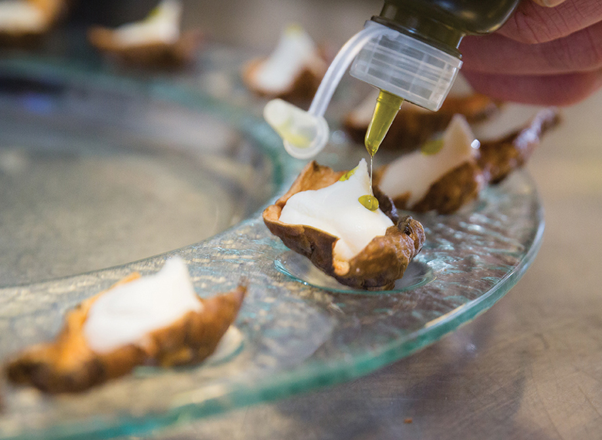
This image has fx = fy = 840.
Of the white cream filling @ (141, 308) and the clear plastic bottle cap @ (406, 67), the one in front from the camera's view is the white cream filling.
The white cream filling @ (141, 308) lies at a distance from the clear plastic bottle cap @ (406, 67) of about 11 cm.
